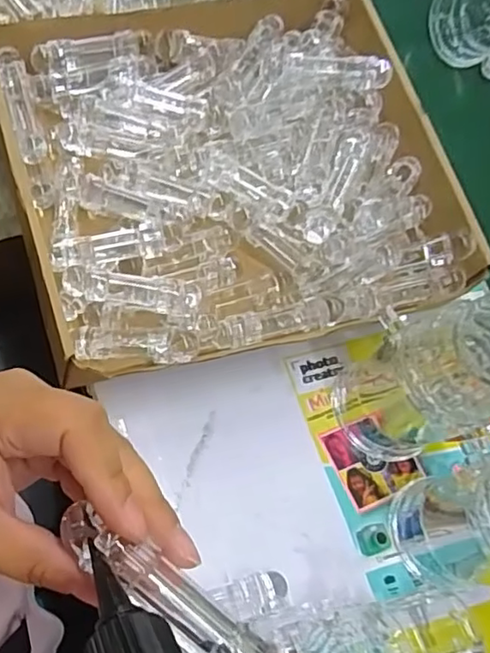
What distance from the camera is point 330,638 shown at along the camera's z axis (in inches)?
13.50

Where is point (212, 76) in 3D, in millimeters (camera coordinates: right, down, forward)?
(-35, -191, 521)

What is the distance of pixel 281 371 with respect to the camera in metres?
0.468

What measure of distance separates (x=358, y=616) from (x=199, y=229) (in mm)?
288

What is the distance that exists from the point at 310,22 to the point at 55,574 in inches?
19.95

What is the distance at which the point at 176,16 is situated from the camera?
1.707 ft

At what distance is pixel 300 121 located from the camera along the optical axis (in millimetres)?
523

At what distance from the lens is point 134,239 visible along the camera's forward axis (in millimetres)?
431

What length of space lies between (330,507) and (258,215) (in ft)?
0.721

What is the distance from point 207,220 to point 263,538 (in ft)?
0.769

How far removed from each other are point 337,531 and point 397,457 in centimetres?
7.3

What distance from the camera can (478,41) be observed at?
0.670 metres

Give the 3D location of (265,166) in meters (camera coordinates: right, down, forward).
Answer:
(0.007, -0.112, 0.485)

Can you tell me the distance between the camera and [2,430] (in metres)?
0.182

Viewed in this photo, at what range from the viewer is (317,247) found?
495 mm

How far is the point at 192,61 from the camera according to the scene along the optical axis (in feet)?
1.683

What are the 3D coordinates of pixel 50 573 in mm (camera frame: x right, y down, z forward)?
(-66, 85, 189)
